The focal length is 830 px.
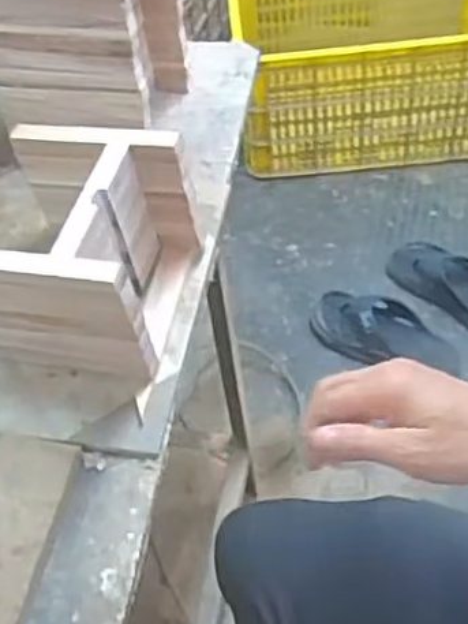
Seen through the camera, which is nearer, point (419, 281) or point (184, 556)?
point (184, 556)

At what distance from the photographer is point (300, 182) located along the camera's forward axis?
180.0cm

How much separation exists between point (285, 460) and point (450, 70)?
2.761 feet

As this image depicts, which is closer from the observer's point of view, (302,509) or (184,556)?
(302,509)

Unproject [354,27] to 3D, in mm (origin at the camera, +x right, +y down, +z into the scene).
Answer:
(287, -679, 1969)

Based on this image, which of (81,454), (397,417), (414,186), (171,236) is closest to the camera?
(397,417)

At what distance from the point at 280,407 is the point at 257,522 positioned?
698 mm

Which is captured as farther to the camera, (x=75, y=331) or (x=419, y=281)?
(x=419, y=281)

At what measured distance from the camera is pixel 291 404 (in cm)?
146.3

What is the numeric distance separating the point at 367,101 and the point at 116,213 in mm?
1145

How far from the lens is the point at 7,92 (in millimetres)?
810

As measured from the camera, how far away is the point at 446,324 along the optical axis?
4.984 ft

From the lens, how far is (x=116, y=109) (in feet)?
2.629

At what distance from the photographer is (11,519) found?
0.608 metres

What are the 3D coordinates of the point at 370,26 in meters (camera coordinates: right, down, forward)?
(0.326, -0.682, 1.970)

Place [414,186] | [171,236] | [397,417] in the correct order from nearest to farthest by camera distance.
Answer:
[397,417] < [171,236] < [414,186]

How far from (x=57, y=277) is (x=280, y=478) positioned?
33.52 inches

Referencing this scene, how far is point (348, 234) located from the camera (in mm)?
1701

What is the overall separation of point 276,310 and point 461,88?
61.7 centimetres

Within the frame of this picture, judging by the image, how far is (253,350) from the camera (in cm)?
151.2

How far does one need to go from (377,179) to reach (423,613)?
1.288m

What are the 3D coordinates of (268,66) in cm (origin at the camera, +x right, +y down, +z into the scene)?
(6.5, -46.7, 156.4)

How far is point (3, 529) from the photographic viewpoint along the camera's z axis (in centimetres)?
60.3
